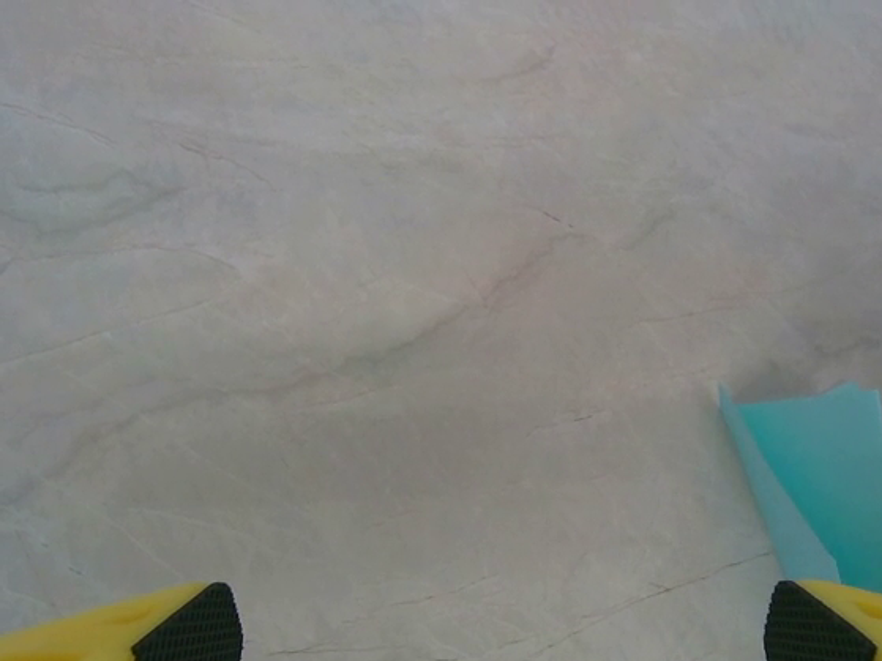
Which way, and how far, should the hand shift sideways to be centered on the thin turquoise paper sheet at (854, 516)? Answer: 6.1 inches to the right
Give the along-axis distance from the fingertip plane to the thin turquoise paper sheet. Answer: 5.6 inches
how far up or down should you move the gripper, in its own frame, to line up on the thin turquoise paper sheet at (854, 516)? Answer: 3.8 inches down
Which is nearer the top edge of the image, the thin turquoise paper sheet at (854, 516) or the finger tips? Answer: the thin turquoise paper sheet at (854, 516)
